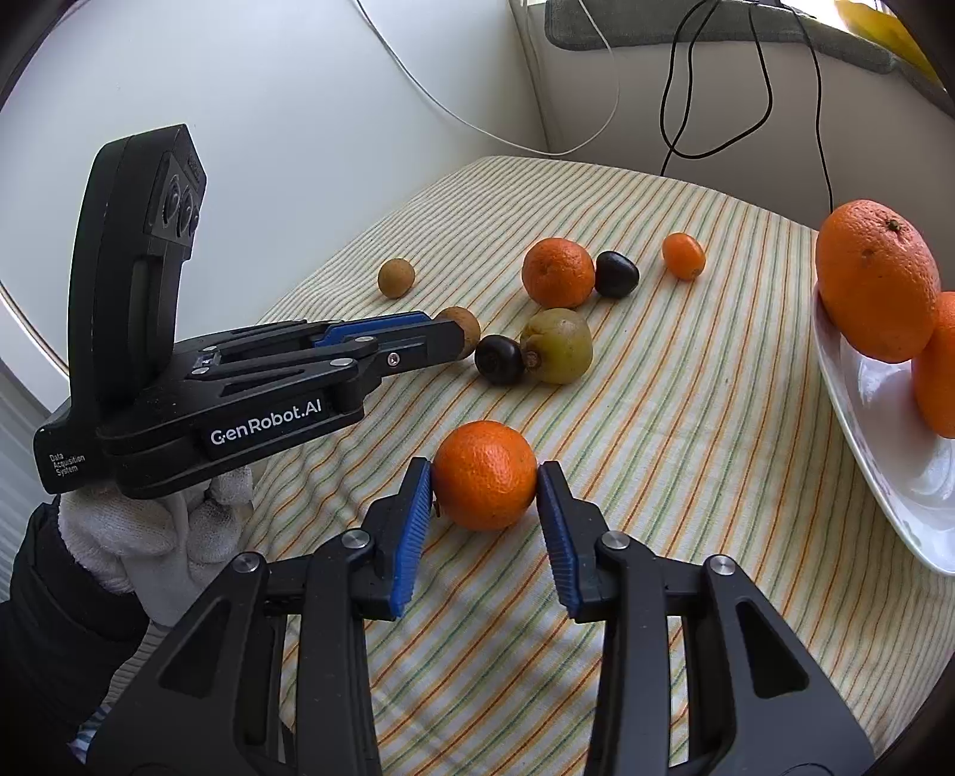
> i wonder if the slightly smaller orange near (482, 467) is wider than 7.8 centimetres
No
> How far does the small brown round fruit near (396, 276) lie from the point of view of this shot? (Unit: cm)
In camera coordinates, the small brown round fruit near (396, 276) has a depth of 23 centimetres.
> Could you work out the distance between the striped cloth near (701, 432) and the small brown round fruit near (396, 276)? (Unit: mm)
The straight-line distance between the striped cloth near (701, 432) and the small brown round fruit near (396, 276) is 200 millimetres.
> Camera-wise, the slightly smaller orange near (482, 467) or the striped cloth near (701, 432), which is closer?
Looking at the slightly smaller orange near (482, 467) and the striped cloth near (701, 432), the camera sits closer to the slightly smaller orange.
